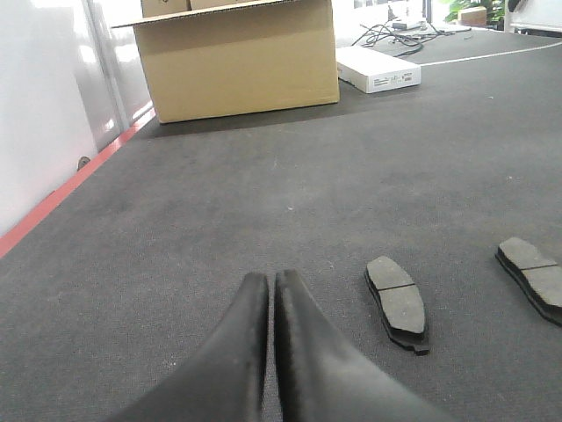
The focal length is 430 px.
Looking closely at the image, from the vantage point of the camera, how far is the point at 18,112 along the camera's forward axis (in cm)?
72.8

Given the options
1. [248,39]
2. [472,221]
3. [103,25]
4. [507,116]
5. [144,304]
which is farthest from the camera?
[103,25]

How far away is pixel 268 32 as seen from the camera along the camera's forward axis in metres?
0.995

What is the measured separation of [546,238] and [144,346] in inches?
15.36

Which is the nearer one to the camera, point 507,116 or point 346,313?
point 346,313

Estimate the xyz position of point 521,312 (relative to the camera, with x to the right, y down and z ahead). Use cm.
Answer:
(19.7, 9.5, 34.4)

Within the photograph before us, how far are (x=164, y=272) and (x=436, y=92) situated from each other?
804mm

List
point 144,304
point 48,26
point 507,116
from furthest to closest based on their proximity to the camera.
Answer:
1. point 48,26
2. point 507,116
3. point 144,304

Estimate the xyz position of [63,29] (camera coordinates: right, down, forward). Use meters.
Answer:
(-0.443, -0.347, 0.936)

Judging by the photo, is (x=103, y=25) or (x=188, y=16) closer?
(x=188, y=16)

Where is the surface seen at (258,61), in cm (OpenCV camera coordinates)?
(-2.8, -30.6, 102.6)

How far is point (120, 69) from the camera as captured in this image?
121.1cm

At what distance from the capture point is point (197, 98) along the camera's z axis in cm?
107.4

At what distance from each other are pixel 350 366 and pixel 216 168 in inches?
27.04

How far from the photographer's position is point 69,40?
956mm

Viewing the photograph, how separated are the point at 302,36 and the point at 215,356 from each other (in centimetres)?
99.7

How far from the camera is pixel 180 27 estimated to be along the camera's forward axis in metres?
1.001

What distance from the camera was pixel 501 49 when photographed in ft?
4.526

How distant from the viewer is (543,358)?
0.993 ft

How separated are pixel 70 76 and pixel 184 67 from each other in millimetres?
252

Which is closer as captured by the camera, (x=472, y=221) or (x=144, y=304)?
(x=144, y=304)

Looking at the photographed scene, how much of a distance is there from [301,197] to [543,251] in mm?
285

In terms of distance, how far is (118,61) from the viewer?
1.205 m
